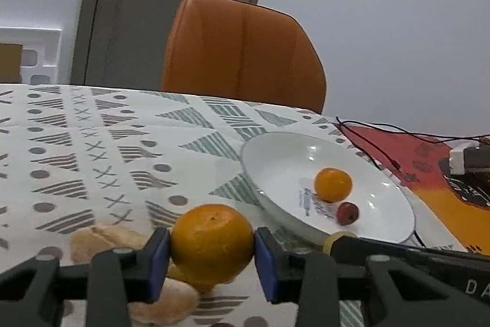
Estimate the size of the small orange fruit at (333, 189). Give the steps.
Physical size ≈ 3.8 cm
Opposite edges: (333, 167), (333, 202)
Size in pixels = 202 - 167 = 35 px
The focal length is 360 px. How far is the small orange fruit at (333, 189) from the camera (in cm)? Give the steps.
Distance from the camera = focal length × physical size / size in pixels = 360 × 3.8 / 35 = 39.1 cm
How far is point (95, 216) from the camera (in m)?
0.273
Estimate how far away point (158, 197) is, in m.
0.317
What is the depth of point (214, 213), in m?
0.143
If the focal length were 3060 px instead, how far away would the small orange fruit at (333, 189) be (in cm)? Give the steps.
Distance from the camera = focal length × physical size / size in pixels = 3060 × 3.8 / 35 = 332.2 cm
